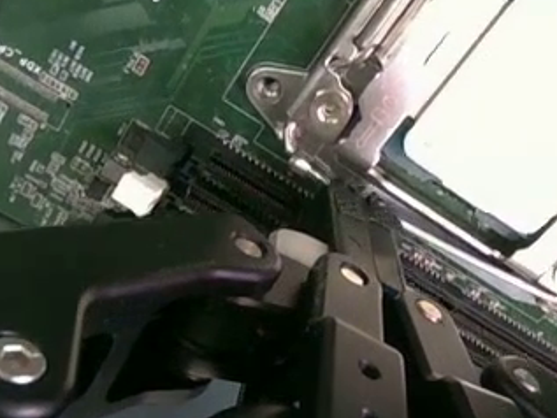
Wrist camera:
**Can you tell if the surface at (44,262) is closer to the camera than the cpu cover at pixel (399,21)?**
yes

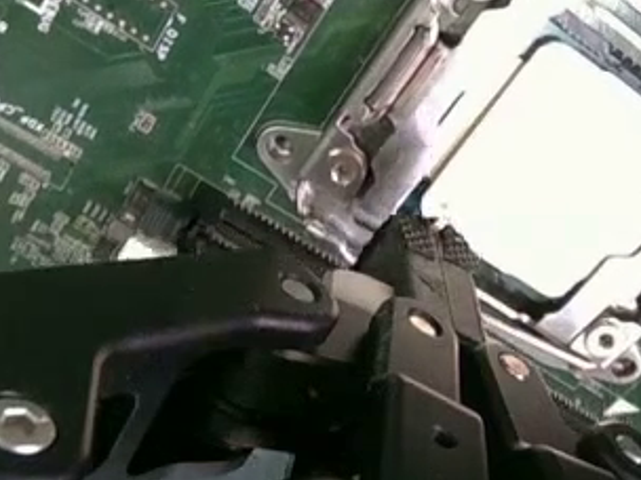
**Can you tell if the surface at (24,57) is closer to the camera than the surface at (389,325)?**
no

